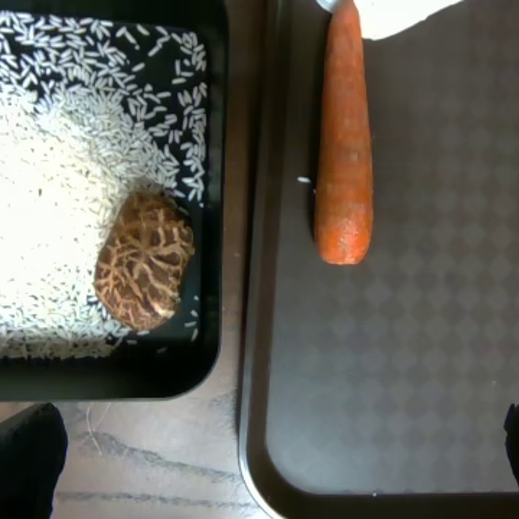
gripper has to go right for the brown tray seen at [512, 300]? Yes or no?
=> yes
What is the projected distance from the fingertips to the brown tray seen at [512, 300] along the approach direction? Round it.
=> 0.16 m
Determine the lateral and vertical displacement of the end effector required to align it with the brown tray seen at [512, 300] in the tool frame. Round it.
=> right by 0.13 m, down by 0.07 m
